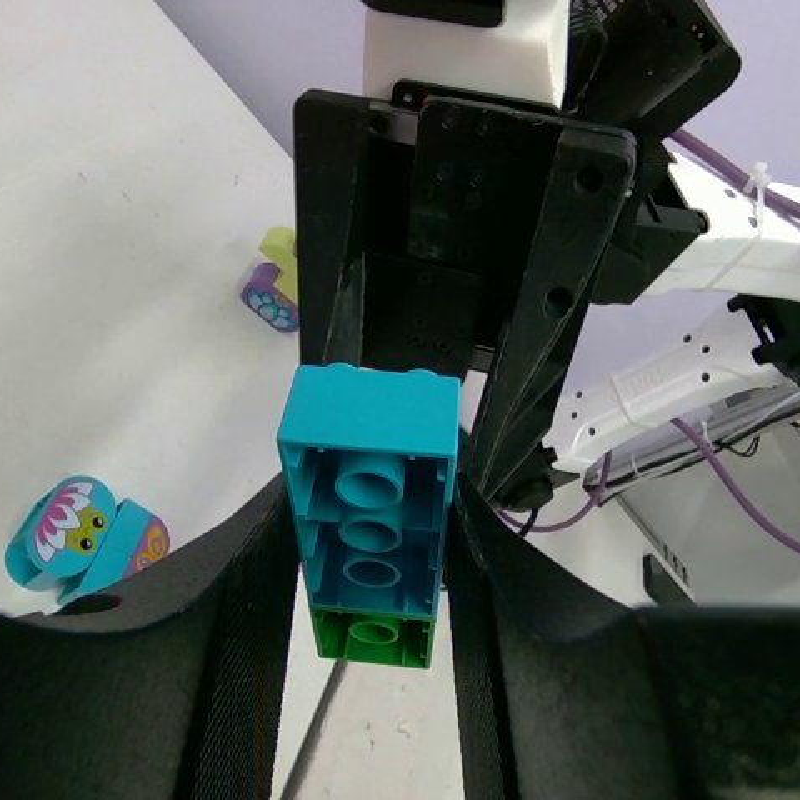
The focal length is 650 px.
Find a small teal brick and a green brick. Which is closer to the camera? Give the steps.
Small teal brick: at (365, 437), depth ~ 10.7 cm
Green brick: at (392, 640), depth ~ 16.5 cm
Comparison: 10.7 < 16.5
Closer to the camera: small teal brick
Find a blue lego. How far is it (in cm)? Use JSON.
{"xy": [77, 542], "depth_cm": 36.3}
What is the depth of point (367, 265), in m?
0.213
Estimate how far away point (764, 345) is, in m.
0.467
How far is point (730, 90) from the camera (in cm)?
65.6
